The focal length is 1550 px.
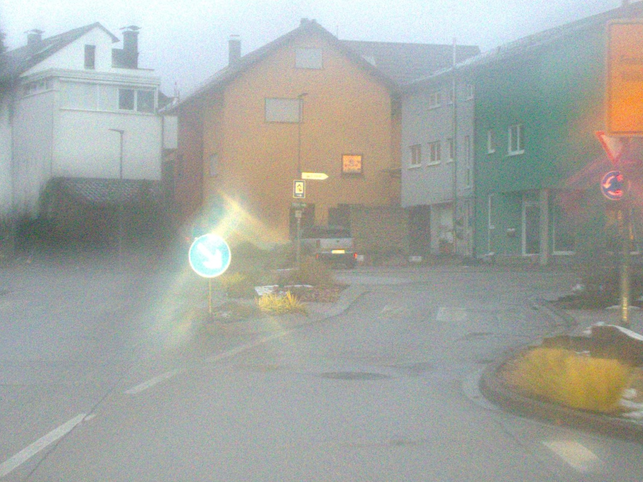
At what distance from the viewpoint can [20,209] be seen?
64.0 m

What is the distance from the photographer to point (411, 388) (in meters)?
15.0

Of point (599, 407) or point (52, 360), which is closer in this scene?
point (599, 407)

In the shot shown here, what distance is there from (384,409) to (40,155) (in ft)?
167

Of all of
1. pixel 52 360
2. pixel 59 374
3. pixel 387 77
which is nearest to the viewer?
pixel 59 374

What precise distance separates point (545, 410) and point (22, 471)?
5.03m

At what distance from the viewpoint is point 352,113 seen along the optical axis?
77.4 metres

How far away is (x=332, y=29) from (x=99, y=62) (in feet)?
52.2

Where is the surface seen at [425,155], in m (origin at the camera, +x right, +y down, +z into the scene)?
(4.86, -3.98, 72.90)

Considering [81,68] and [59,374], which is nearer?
[59,374]

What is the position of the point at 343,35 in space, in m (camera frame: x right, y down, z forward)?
(1.07, -10.12, 76.93)

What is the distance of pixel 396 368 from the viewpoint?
16811mm

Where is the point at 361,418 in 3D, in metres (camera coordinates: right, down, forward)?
(0.32, 1.41, 12.40)

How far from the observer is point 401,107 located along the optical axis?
7779cm

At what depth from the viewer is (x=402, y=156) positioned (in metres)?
77.9

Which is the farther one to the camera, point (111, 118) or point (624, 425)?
point (111, 118)

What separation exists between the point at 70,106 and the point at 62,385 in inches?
1842

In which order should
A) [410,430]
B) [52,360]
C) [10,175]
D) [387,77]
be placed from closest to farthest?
[410,430]
[52,360]
[10,175]
[387,77]

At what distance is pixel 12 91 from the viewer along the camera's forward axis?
64.5 meters

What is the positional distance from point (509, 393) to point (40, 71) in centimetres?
5155

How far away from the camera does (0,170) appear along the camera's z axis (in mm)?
66244

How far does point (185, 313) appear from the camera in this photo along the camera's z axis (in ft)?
71.2

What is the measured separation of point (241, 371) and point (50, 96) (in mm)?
41404
